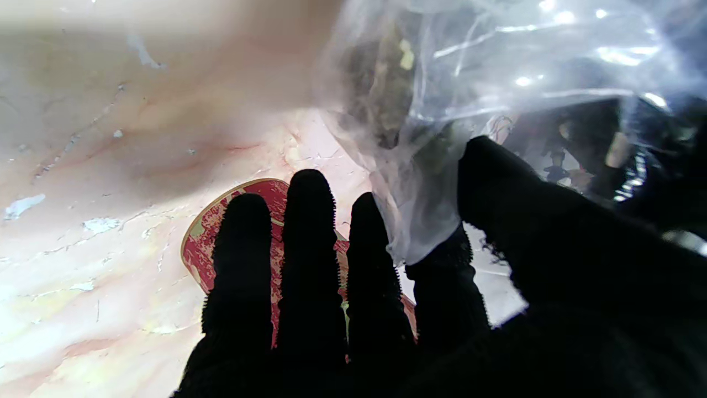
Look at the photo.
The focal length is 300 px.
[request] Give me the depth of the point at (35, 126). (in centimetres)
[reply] 11.7 centimetres
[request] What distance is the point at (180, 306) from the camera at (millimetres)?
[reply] 254 millimetres
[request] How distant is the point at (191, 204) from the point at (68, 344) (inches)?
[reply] 4.6 inches
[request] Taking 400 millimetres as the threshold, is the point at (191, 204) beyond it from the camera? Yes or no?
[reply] no
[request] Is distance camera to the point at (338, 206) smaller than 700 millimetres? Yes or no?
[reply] yes
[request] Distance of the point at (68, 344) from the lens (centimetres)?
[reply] 18.9 centimetres
